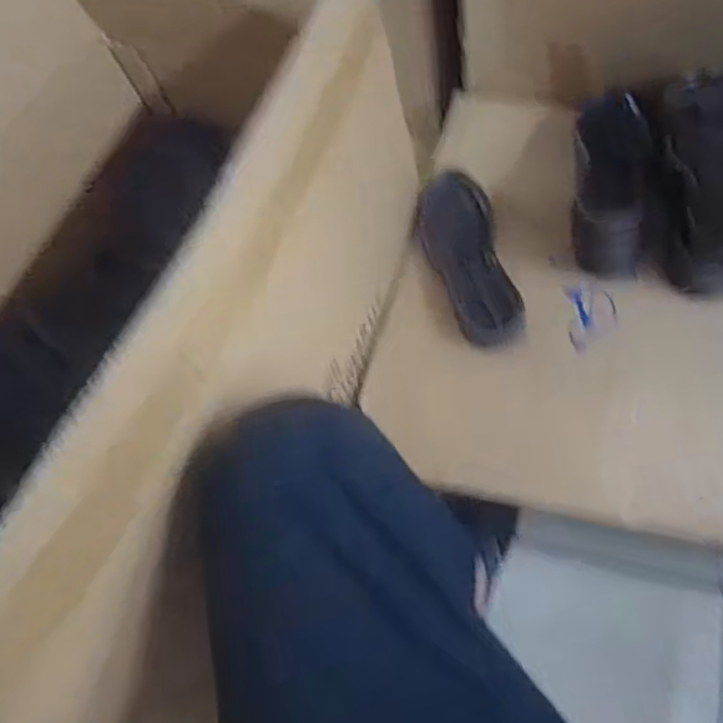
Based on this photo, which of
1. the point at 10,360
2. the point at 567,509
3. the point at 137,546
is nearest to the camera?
the point at 137,546

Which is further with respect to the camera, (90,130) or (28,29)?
(90,130)

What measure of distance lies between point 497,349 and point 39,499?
19.17 inches

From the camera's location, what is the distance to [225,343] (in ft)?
1.704

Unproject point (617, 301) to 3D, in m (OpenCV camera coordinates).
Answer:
(0.288, -0.070, 0.764)

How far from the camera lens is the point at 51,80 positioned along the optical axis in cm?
81.2

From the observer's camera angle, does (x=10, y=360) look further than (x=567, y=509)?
Yes

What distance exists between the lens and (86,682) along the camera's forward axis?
1.685 feet

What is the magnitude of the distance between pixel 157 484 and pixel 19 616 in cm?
9.4

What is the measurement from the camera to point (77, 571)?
45.5 centimetres

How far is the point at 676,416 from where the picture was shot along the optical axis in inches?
27.00

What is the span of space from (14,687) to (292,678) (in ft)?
0.481

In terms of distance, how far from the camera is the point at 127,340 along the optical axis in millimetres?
425

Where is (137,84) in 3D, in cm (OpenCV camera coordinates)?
(-26.3, -34.0, 87.7)

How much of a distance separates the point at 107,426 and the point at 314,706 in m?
0.196

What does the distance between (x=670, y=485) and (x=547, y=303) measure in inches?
9.11

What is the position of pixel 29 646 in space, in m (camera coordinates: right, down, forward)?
(-0.173, 0.148, 0.449)

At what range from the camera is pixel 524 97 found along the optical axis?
898mm

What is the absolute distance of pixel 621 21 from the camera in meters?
0.732

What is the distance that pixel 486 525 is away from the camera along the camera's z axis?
0.781 meters

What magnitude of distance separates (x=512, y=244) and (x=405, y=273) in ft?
0.448

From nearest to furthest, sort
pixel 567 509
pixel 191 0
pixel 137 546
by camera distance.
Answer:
pixel 137 546, pixel 567 509, pixel 191 0

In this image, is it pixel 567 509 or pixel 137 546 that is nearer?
pixel 137 546
